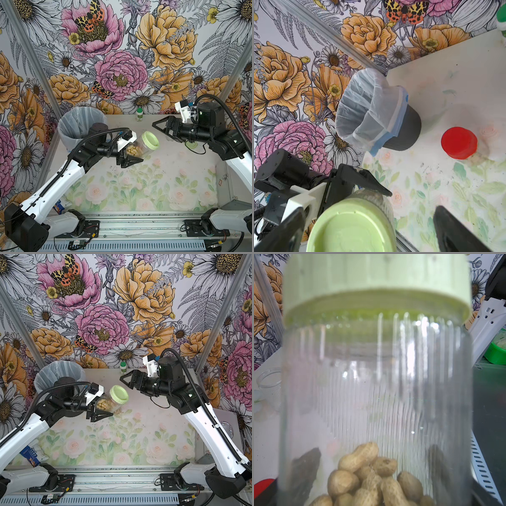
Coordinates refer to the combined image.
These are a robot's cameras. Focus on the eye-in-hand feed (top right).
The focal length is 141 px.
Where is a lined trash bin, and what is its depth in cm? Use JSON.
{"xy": [374, 113], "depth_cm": 37.5}
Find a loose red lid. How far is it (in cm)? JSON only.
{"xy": [459, 142], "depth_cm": 32.2}
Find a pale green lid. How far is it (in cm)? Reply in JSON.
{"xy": [352, 227], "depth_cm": 13.5}
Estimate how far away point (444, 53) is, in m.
0.570
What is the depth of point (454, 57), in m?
0.533
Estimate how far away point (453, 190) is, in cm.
41.7
